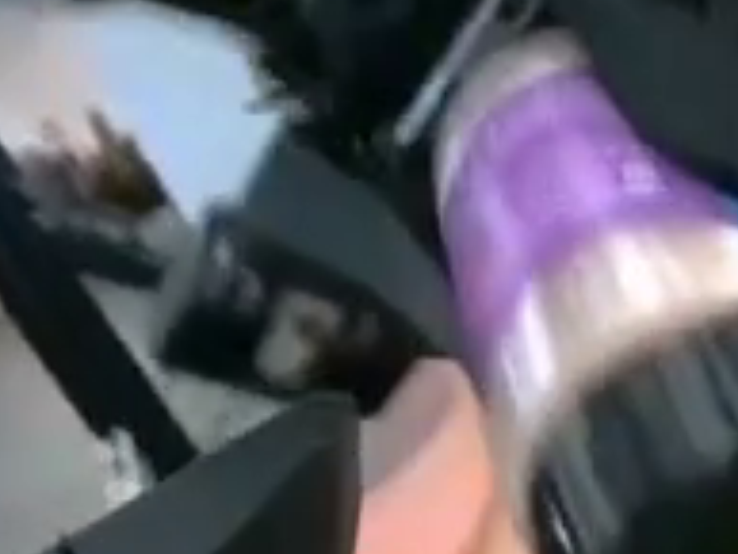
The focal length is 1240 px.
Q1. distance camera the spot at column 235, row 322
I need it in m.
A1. 0.263 meters

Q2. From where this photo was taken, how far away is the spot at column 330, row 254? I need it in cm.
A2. 22.5 centimeters

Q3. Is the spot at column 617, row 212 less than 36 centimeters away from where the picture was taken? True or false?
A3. True

